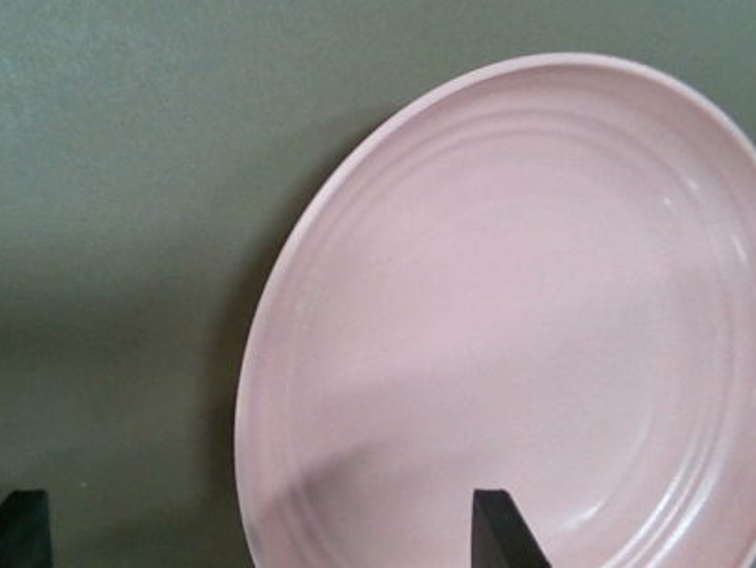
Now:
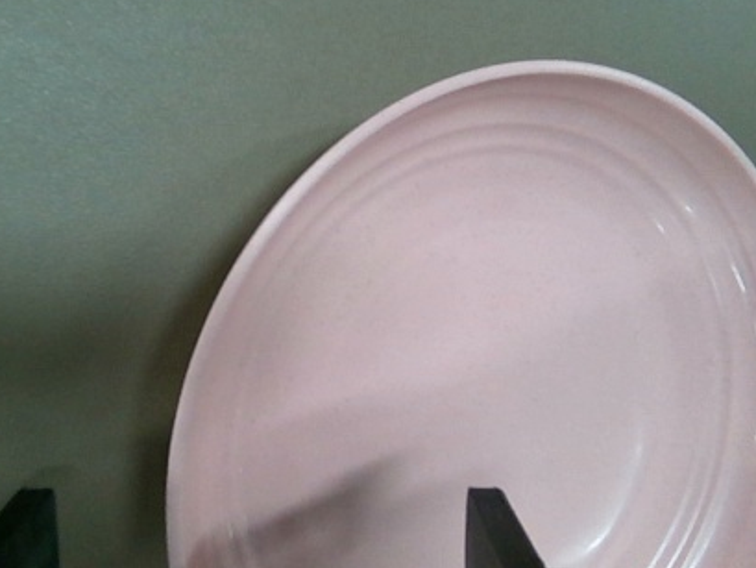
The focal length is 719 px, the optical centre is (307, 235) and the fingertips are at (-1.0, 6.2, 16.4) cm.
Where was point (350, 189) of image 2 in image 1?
[393, 165]
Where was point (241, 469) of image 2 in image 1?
[296, 434]
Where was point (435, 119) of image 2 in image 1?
[470, 103]
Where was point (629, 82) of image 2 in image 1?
[646, 74]
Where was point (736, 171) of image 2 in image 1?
[744, 160]
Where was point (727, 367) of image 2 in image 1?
[728, 336]
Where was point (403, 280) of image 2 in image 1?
[436, 252]
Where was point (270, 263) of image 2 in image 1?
[321, 234]
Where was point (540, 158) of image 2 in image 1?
[563, 141]
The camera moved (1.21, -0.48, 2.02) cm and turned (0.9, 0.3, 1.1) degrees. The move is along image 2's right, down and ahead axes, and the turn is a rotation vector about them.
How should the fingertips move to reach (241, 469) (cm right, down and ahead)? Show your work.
In image 1: (296, 434)
Lens distortion: small
Corrected for the turn = (296, 434) rotated by (-0.9, -0.3, -1.1) degrees = (296, 446)
Shift in x = 296 - 241 = 55 px
Pixels from centre = 296 - 307 = -11 px
Depth = (focal length * move right - pixels from centre * move ahead) / shift = (719 * 1.21 - (-11) * 2.02) / 55 = (869.99 - (-22.22)) / 55 = 892.21 / 55 = 16.2 cm
Right of the camera = (x - centre x) * depth / focal length = (241 - 307) * 16.2 / 719 = -1.5 cm
Down from the camera = (y - centre y) * depth / focal length = (469 - 235) * 16.2 / 719 = 5.3 cm
Offset = (right, down, depth) - fingertips = (-1.5, 5.3, 16.2) - (-1.0, 6.2, 16.4) = (-0.5, -0.9, -0.2) cm
Would the fingertips close on that exact spot? yes
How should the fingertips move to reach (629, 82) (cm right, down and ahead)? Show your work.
In image 1: (646, 74)
Lens distortion: small, but the parallax is too slight for a reliable depth
Depth ~ 18.0 cm
Right of the camera = (x - centre x) * depth / focal length = (629 - 307) * 18.0 / 719 = 8.1 cm
Down from the camera = (y - centre y) * depth / focal length = (82 - 235) * 18.0 / 719 = -3.8 cm
Offset = (right, down, depth) - fingertips = (8.1, -3.8, 18.0) - (-1.0, 6.2, 16.4) = (9.1, -10.0, 1.6) cm
Would the fingertips close on that exact spot? no
